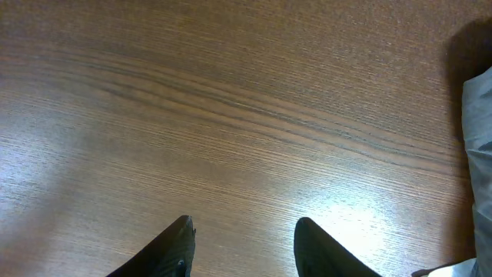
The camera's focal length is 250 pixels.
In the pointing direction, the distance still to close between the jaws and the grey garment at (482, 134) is 4.7 in.
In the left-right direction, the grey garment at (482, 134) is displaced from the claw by 7.8 in to the right.
